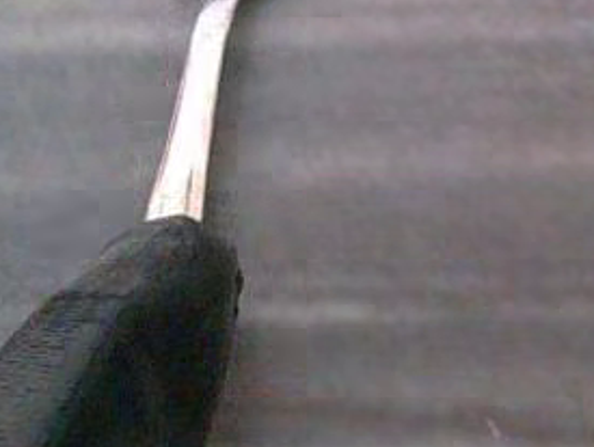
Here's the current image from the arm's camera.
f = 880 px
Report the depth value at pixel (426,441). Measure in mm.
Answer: I'd estimate 98mm.
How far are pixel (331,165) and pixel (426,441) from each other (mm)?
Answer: My estimate is 41mm.
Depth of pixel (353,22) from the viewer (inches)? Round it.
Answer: Depth: 5in.
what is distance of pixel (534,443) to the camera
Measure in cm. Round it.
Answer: Depth: 10cm.
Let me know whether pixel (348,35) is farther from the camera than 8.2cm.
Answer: yes
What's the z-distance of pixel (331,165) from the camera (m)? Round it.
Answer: The camera is 0.12m from pixel (331,165).
